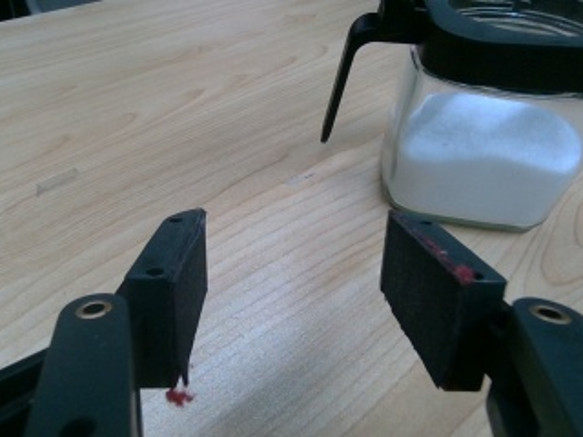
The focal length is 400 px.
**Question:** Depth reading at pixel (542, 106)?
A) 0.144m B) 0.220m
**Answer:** A) 0.144m

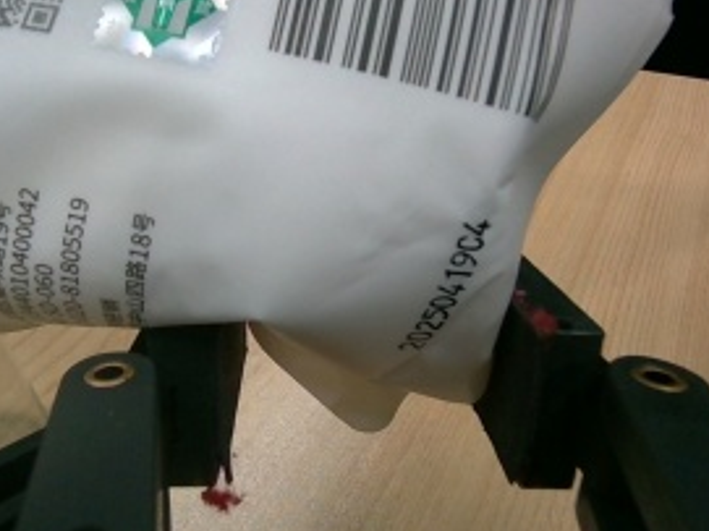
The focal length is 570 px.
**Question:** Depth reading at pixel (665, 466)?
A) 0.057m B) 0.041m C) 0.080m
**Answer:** A) 0.057m

